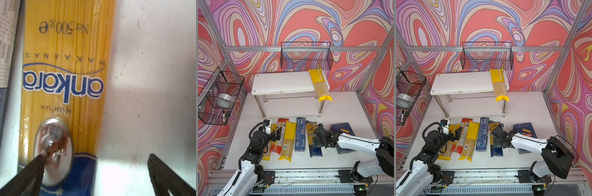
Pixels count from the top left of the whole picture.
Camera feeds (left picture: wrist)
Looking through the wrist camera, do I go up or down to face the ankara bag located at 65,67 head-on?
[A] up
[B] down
A
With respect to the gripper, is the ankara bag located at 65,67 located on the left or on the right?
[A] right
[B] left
B
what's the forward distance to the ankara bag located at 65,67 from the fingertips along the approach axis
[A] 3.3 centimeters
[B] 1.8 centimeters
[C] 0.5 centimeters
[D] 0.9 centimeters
A
